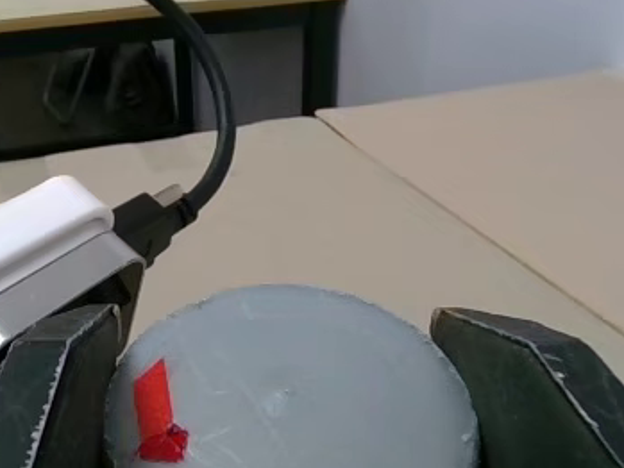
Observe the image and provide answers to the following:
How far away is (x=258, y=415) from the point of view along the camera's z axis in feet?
0.268

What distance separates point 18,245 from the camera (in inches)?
4.67

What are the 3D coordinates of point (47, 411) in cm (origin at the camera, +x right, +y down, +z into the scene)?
(-2.5, 1.7, 6.3)

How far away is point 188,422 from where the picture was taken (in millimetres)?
79

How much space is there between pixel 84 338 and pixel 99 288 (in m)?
0.050

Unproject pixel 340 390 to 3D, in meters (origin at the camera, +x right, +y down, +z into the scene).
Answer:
(0.003, 0.019, 0.087)

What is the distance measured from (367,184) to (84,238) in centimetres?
48.4

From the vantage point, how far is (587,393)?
0.235 ft

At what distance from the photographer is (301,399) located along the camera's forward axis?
85 millimetres

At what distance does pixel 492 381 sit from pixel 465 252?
424 millimetres

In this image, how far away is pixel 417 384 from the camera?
0.090m

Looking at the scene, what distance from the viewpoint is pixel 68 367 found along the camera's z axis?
2.81 inches

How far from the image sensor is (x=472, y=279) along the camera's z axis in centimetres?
46.9

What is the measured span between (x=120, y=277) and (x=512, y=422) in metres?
0.078

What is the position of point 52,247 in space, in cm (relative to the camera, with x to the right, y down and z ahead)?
(-4.7, 0.2, 12.3)

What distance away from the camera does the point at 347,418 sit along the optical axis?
0.084m

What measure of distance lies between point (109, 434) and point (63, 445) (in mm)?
15
